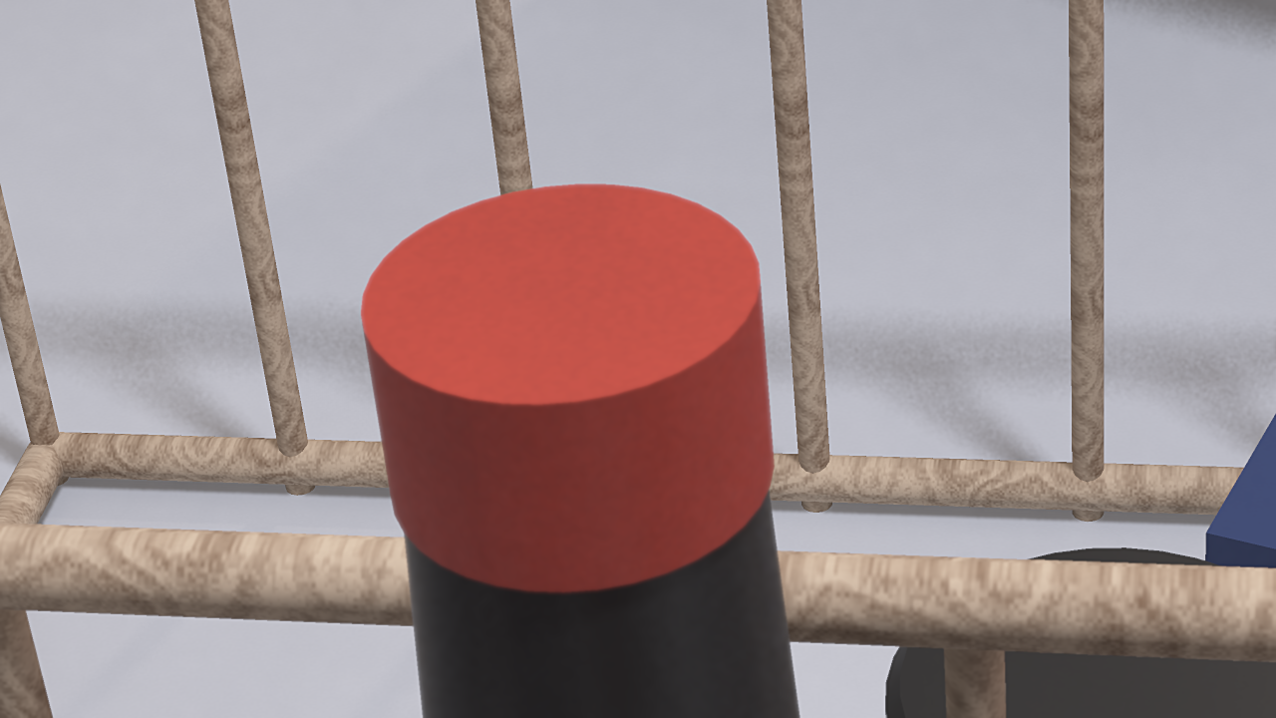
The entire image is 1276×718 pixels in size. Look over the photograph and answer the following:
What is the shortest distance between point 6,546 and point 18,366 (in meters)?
0.29

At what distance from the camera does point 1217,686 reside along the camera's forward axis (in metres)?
0.39

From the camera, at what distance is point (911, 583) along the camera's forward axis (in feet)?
0.98

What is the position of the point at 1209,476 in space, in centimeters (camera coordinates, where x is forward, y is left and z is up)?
(56.6, -10.6, -2.2)

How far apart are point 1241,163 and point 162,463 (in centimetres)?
24.6

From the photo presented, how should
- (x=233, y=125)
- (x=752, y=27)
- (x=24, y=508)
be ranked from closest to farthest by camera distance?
1. (x=233, y=125)
2. (x=24, y=508)
3. (x=752, y=27)

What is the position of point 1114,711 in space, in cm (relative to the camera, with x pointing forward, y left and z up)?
(39.0, -6.0, -4.5)

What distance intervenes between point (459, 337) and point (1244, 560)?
303 mm

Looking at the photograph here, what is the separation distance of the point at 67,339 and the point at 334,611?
36.1cm

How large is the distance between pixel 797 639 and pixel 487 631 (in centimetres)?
7.6

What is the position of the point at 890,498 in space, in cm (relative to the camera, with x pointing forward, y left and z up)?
(57.8, -4.8, -2.6)

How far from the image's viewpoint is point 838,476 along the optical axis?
578 mm

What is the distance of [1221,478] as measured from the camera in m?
0.57

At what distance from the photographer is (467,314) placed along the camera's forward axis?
0.746 feet

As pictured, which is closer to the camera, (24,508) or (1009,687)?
(1009,687)

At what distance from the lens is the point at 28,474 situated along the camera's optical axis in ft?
1.97

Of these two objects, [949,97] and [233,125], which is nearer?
[233,125]

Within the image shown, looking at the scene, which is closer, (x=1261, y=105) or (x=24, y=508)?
(x=24, y=508)

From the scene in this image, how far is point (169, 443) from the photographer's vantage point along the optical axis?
604mm

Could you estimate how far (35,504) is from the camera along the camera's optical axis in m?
0.59

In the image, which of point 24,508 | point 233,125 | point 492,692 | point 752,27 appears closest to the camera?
point 492,692

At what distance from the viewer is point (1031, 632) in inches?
11.65

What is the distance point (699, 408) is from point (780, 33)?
1.022 ft
